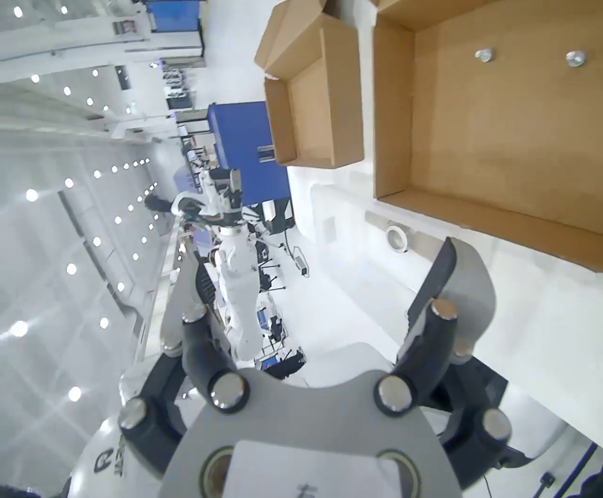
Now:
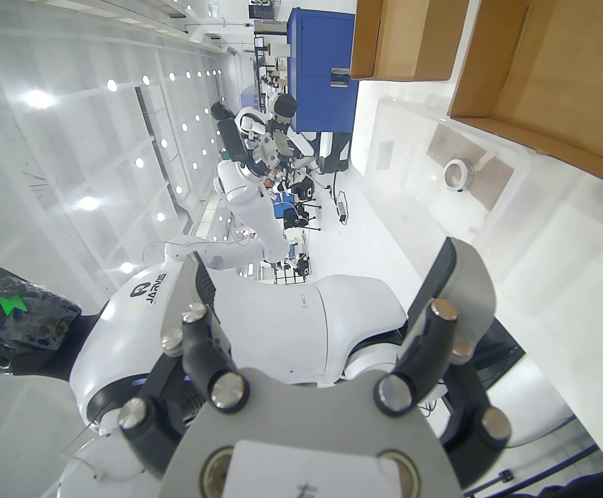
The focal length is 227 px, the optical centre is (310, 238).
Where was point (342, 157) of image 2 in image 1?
[287, 216]
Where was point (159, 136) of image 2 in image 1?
[91, 235]
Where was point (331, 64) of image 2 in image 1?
[256, 143]
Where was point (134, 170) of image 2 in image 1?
[67, 278]
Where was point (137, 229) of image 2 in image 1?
[79, 344]
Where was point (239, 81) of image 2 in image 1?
[169, 165]
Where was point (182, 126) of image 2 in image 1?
[115, 220]
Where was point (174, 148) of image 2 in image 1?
[109, 244]
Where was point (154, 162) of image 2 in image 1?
[89, 264]
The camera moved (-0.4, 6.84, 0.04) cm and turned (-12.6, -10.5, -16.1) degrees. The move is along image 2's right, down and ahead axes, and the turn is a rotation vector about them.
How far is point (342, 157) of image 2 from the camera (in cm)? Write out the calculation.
Match in image 1: (287, 216)
Lens distortion: small
Corrected for the turn = (287, 216) rotated by (12.6, 10.5, 16.1) degrees = (343, 164)
Shift in y = 164 - 157 = 7 px, too small to triangulate
Depth by eye ≈ 225.2 cm
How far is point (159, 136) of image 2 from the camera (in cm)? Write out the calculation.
Match in image 1: (91, 235)
Lens distortion: too large to triangulate
Depth by eye ≈ 522.1 cm
